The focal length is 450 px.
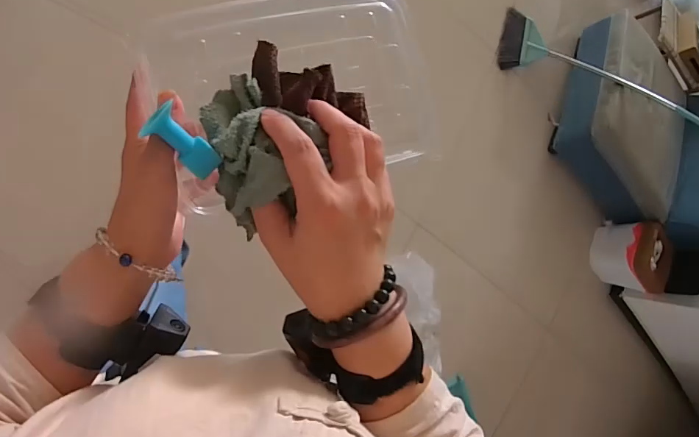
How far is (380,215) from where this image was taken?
28.3 centimetres

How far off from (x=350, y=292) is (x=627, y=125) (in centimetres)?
145.8

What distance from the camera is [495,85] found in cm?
154.1

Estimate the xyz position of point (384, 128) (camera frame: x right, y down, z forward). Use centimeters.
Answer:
(2.8, -6.8, 33.8)

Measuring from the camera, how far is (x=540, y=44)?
148.0 cm

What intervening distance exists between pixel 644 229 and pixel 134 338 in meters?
1.671

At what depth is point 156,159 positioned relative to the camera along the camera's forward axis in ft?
0.847

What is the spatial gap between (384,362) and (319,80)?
0.194 meters

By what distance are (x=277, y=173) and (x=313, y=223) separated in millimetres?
36

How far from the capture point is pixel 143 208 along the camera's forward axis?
0.841 feet

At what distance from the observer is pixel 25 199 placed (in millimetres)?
1155

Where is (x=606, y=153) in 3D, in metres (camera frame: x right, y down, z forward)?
(0.899, -0.237, 1.364)

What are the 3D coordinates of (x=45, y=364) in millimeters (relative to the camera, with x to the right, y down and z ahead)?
(-197, 96, 236)

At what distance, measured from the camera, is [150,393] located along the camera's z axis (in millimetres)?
213

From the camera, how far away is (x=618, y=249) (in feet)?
5.346

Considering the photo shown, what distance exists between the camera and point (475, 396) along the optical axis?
1547 millimetres

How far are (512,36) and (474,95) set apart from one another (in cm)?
29.1
